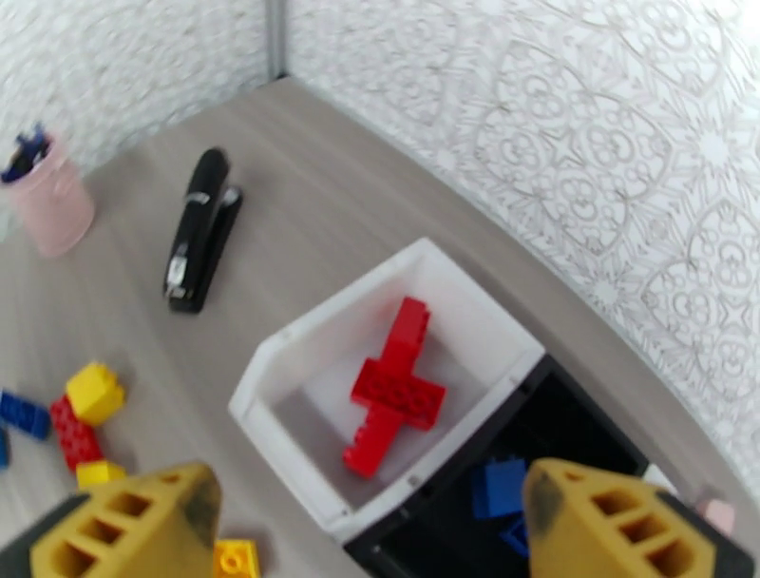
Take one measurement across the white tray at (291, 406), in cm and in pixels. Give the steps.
Real size ≈ 12.1 cm
Edges: (314, 308), (450, 457)
Size in the image = √((450 − 314)² + (457 − 308)²) = 202 px
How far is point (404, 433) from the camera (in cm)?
28.6
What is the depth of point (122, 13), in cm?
33.1
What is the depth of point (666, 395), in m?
0.325
